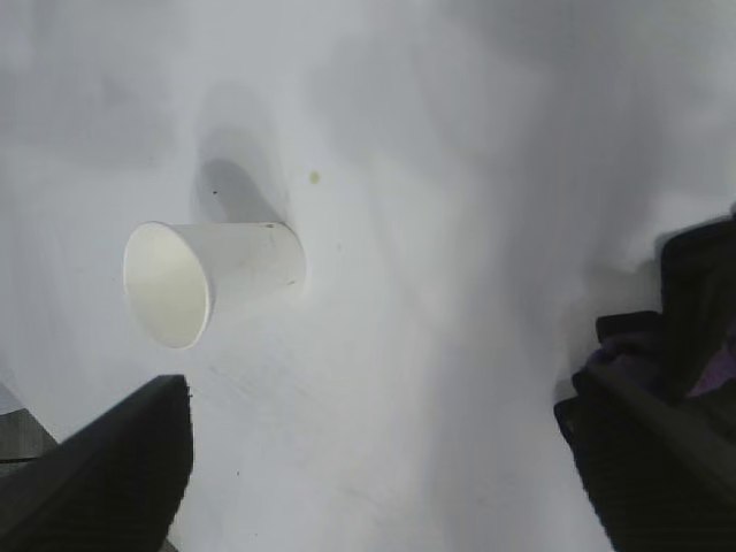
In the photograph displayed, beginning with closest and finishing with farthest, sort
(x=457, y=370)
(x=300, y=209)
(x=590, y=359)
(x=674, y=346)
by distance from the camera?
(x=674, y=346) → (x=590, y=359) → (x=457, y=370) → (x=300, y=209)

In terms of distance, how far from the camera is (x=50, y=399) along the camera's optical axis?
0.573 meters

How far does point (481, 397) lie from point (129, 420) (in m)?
0.214

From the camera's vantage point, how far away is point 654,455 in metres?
0.091

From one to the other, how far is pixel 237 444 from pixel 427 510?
6.06 inches

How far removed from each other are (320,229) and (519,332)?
5.09 inches

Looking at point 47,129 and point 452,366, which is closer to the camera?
point 452,366

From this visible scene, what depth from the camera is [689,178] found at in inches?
8.73

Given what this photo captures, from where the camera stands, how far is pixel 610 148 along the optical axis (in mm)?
237

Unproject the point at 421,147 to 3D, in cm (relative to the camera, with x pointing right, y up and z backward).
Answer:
(2.5, 5.7, -29.0)

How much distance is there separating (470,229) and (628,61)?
0.310ft

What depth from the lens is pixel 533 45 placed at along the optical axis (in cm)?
25.2

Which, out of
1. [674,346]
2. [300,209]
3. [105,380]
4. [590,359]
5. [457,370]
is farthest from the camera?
[105,380]

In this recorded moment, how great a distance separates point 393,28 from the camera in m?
0.294

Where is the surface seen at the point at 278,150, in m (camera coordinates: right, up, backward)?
(-0.055, 0.067, -0.351)

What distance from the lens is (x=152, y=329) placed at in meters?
0.315

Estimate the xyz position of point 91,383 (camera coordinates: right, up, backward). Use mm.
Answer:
(-245, -106, -521)

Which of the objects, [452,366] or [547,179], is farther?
[452,366]

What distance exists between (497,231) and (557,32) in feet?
0.284

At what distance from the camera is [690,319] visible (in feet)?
0.667

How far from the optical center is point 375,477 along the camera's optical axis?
1.100 ft

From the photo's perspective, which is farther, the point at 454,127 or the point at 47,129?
the point at 47,129

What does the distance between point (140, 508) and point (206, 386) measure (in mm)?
337
